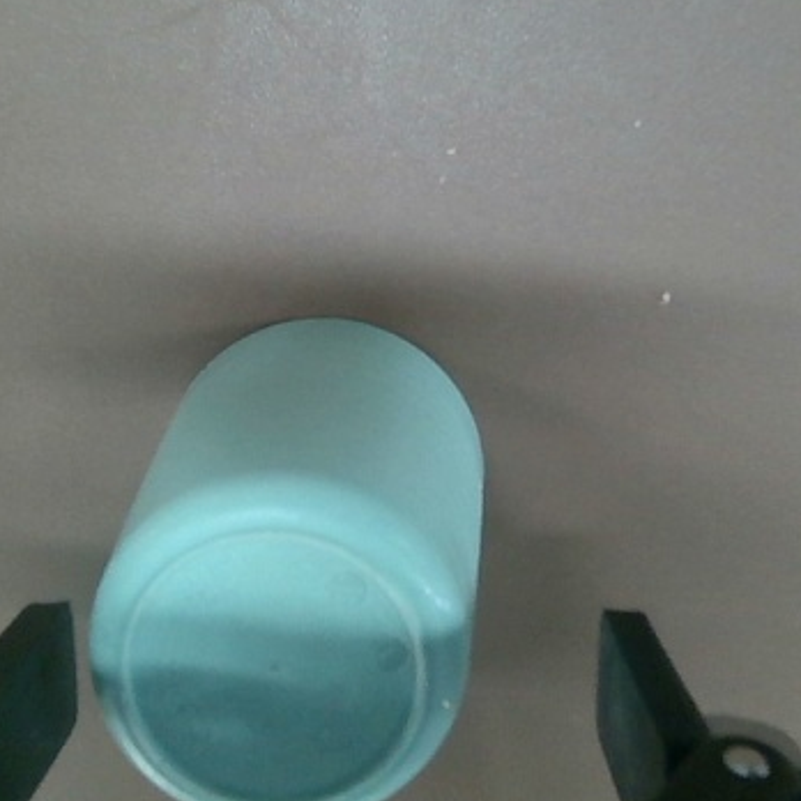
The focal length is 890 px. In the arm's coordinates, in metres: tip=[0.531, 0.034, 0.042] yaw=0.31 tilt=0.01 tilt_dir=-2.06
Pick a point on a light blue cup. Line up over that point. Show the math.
Light blue cup: pixel (284, 615)
Spot straight below the gripper: (345, 631)
Gap right in the image ≈ -0.006 m
Gap up in the image ≈ 0.022 m
Image right, in the arm's axes = (cos(yaw), sin(yaw)) = (cos(0.31), sin(0.31)) = (0.952, 0.305)
Image up, in the arm's axes = (-sin(yaw), cos(yaw)) = (-0.305, 0.952)
Move = gap right × image right + gap up × image up = -0.006 × (0.952, 0.305) + 0.022 × (-0.305, 0.952) = (-0.012, 0.019) m
Target = tip + move = (0.531, 0.034) + (-0.012, 0.019) = (0.519, 0.053) m
Distance to move = √((-0.012)² + 0.019²) = 0.022 m
Already lined up (within 0.02 m)? 0.022 ≥ 0.02, so no
